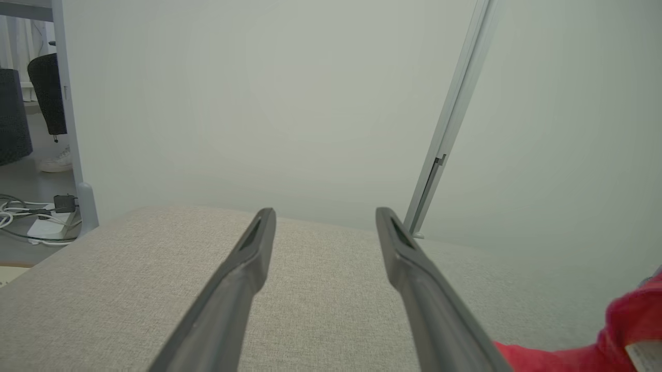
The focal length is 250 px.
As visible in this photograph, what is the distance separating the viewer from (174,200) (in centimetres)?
71.2

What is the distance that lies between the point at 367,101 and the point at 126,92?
596mm

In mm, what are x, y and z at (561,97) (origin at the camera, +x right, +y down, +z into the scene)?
(637, -228, 669)

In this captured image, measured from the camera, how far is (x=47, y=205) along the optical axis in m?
1.015

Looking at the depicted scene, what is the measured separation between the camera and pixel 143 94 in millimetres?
608

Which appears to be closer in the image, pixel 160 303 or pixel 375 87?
pixel 160 303

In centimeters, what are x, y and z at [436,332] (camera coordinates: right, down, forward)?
(2.5, 3.6, 5.9)

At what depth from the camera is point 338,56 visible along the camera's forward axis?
0.613m

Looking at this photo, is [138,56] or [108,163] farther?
[108,163]

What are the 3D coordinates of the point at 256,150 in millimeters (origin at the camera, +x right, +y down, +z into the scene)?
(-196, -82, 680)

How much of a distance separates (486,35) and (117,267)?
856mm

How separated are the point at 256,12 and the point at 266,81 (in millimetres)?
150

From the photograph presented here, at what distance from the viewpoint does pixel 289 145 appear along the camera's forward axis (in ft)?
2.241

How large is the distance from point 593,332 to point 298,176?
0.631 metres

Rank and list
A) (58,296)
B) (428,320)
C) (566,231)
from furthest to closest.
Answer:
(566,231) → (58,296) → (428,320)

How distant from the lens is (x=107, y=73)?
58.2 centimetres

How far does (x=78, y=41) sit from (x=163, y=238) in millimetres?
561

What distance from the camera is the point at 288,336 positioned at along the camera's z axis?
24.1cm

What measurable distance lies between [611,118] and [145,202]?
1.354 meters

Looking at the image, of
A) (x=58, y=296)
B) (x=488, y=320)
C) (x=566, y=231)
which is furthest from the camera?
(x=566, y=231)

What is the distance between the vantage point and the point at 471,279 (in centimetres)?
38.3

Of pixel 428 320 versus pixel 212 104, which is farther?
pixel 212 104

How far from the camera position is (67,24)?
533mm
